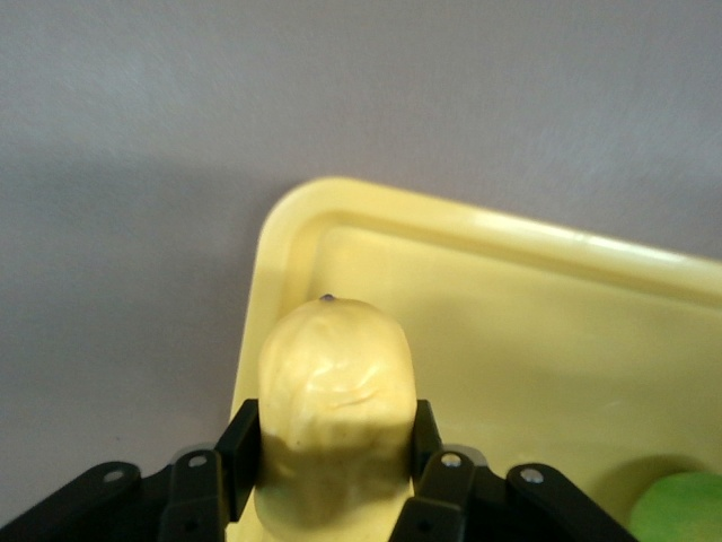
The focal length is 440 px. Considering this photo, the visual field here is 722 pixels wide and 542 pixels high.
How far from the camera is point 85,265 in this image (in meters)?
0.24

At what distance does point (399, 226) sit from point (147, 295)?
146 millimetres

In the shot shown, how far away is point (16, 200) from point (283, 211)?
155 mm

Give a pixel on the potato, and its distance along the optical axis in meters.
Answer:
(333,385), 0.131 meters

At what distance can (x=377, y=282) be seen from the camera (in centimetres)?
23.3

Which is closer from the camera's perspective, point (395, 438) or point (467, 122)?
point (395, 438)

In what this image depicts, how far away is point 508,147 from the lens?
0.22 metres

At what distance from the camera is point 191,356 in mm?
248

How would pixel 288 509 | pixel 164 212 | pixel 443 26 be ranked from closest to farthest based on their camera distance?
pixel 288 509, pixel 443 26, pixel 164 212

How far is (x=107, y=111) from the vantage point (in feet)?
0.74

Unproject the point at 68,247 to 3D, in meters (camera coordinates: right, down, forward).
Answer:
(-0.164, -0.015, 0.240)

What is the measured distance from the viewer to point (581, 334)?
9.15 inches

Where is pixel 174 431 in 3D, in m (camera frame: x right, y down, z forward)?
(-0.112, 0.092, 0.257)

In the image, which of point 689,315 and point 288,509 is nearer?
point 288,509

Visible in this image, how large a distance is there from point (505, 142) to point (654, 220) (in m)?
0.09

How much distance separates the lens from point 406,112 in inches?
8.55

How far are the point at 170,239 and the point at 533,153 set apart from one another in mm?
195

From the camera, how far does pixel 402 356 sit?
143 mm
